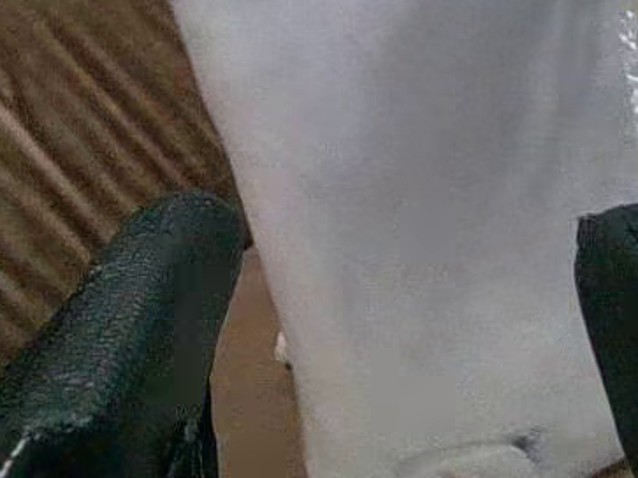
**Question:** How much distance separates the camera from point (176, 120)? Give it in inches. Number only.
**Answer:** 26.8

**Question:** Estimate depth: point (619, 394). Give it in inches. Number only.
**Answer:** 3.5

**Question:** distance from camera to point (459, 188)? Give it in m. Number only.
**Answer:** 0.357

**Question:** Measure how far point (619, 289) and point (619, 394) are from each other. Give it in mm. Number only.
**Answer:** 13

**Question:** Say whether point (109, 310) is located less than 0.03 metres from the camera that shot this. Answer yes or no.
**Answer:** no

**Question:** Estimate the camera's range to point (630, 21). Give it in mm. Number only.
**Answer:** 354

